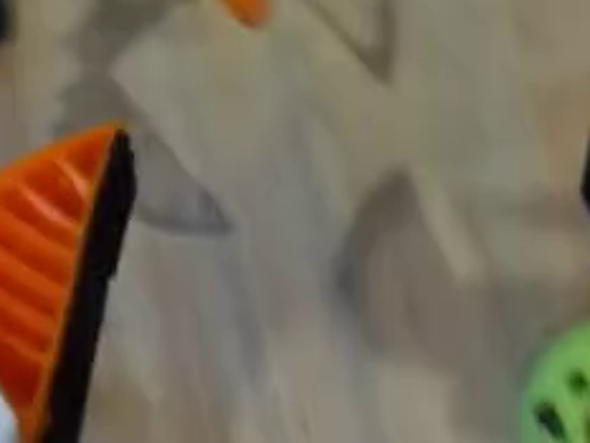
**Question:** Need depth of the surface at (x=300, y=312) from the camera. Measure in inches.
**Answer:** about 17.1 in

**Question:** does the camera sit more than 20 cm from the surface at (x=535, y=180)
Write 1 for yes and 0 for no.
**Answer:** 1

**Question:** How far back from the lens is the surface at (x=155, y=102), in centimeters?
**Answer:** about 45.1 cm

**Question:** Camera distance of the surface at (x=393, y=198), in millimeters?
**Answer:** about 417 mm

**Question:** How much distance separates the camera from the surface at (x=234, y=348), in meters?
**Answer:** about 0.447 m

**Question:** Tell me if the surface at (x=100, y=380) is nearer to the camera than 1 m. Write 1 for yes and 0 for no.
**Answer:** 1

